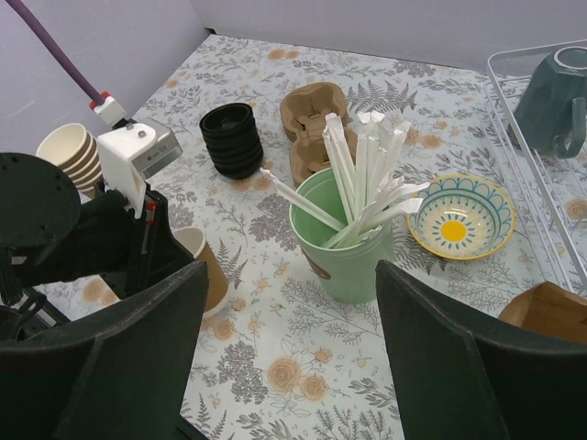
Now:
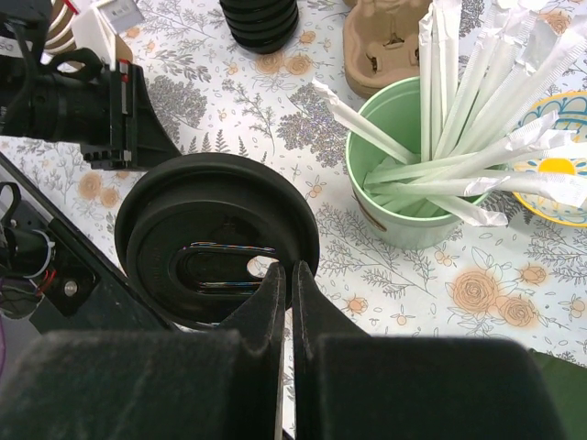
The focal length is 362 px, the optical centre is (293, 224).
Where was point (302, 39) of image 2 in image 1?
[264, 167]
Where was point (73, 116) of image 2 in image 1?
moved
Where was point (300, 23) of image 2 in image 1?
[263, 157]
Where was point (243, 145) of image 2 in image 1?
[223, 243]
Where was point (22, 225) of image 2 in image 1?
[26, 330]
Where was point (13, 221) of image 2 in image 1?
[18, 328]
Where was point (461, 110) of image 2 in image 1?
[361, 184]
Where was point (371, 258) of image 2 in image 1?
[330, 315]
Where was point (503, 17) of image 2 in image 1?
[365, 128]
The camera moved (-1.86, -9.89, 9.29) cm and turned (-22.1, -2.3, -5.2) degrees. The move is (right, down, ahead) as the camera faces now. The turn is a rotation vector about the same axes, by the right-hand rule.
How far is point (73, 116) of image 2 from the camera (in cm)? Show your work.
Same point in image 1: it moved, so can't triangulate
Depth ≈ 29.8 cm
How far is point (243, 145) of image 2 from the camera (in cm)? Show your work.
Same point in image 1: (223, 243)
Lens distortion: small
With the camera's turn undone = (223, 243) rotated by (22.1, 2.3, 5.2) degrees = (240, 93)
Parallax in y = 93 − 145 = -52 px
Pixels from centre = 93 − 224 = -131 px
Depth = (focal length × move down − pixels from centre × move ahead) ÷ parallax = (362 × (-9.89) − (-131) × 9.29) ÷ (-52) = (-3580.18 − (-1216.99)) ÷ (-52) = -2363.19 ÷ (-52) = 45.4 cm
